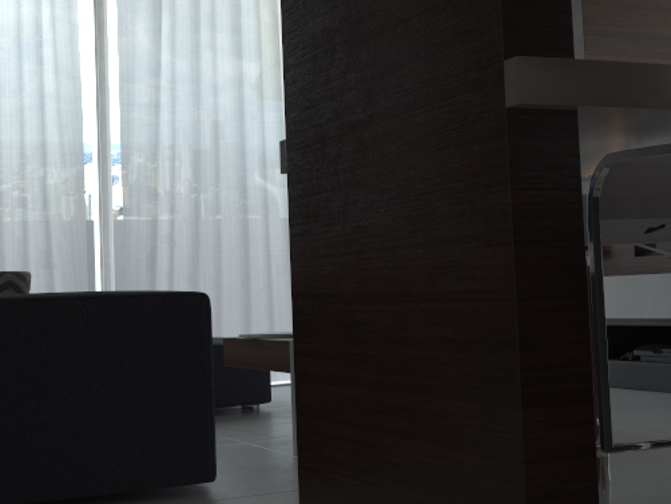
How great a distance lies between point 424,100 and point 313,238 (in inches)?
17.4

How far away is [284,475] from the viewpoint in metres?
3.20

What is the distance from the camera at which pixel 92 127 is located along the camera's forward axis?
635 centimetres

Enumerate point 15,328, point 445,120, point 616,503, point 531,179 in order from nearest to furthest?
point 531,179, point 445,120, point 616,503, point 15,328

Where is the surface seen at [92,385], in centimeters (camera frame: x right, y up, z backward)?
(-57, -31, -282)

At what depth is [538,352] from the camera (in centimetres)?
145

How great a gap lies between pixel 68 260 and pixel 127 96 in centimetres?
91

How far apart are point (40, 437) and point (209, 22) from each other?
13.4ft

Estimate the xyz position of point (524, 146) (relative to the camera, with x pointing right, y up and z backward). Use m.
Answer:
(0.24, 0.13, -1.46)

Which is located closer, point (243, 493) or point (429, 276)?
point (429, 276)

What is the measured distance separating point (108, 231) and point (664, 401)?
3099 millimetres

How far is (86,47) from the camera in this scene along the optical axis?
6.35 m

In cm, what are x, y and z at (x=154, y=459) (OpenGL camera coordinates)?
(-43, -50, -288)

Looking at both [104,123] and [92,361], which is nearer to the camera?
[92,361]

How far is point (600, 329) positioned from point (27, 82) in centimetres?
486

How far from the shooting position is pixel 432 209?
1.63 m

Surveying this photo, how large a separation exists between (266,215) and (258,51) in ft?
3.02

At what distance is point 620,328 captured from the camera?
543 cm

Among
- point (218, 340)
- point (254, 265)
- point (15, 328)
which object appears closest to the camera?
point (15, 328)

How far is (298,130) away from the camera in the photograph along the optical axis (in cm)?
205

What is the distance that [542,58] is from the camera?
4.72ft

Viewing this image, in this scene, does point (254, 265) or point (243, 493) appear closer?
point (243, 493)

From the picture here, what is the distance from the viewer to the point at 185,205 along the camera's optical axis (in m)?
6.39
